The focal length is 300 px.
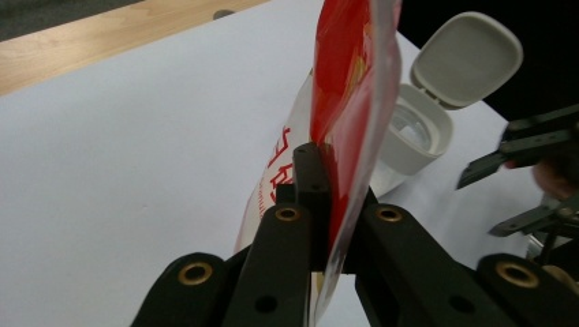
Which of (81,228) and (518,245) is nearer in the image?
(81,228)

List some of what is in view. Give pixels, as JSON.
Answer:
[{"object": "container", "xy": [417, 136]}, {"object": "pouch", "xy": [348, 102]}]

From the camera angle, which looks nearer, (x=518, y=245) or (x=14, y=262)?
(x=14, y=262)

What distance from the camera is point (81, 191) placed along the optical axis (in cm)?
24.6

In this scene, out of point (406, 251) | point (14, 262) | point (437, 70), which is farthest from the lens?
point (437, 70)

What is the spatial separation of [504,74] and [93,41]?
0.43 metres

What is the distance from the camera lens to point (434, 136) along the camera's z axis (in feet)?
0.96

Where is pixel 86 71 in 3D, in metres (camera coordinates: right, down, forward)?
(-0.208, -0.095, 0.302)

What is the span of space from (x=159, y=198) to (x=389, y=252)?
0.806 ft

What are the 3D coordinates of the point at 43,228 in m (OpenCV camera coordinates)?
(-0.189, 0.049, 0.225)

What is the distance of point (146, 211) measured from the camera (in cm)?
25.5

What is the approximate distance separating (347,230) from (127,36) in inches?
15.65

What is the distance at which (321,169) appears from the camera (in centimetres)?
9.6

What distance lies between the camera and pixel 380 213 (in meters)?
0.08

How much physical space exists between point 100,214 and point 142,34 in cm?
24.5

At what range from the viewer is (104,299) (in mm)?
216

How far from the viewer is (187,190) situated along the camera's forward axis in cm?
27.6

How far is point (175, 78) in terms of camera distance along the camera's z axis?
333 mm
